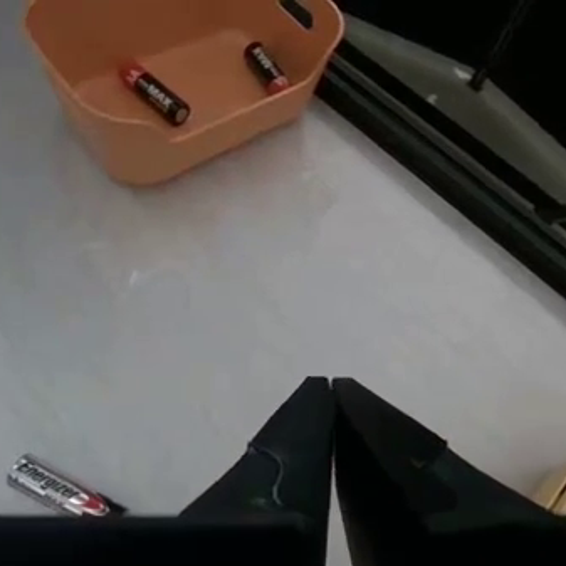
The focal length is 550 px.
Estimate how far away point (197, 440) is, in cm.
24.0
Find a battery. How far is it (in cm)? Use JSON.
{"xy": [64, 489], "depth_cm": 21.7}
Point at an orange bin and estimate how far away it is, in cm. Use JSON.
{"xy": [178, 84], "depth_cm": 33.2}
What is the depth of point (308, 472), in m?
0.066
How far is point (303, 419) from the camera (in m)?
0.083
